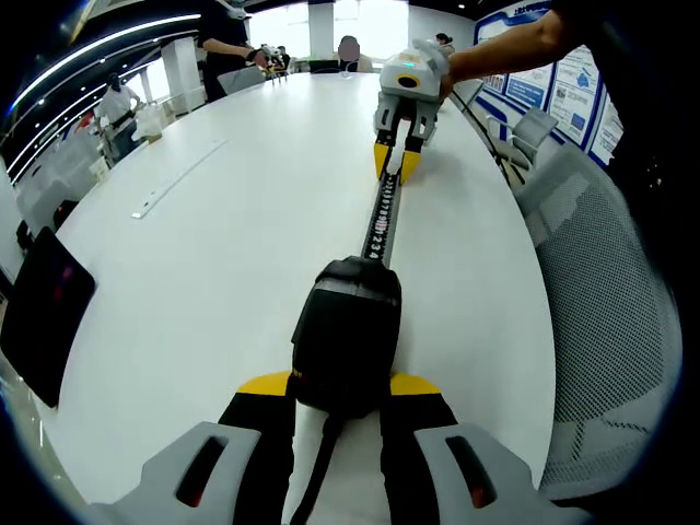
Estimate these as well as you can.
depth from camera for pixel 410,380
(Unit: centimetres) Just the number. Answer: 10.0
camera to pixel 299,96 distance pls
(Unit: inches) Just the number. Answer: 27.0
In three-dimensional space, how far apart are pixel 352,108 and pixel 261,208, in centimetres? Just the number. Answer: 49.0
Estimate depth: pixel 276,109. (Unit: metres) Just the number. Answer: 0.563
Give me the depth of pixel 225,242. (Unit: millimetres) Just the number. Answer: 231
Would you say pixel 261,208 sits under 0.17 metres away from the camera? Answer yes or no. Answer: no
